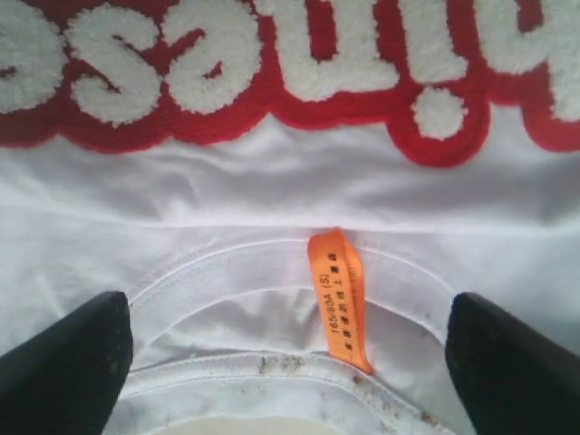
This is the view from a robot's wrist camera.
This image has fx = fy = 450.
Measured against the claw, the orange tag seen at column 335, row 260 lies right.
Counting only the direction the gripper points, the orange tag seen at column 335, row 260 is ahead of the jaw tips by 1.7 in.
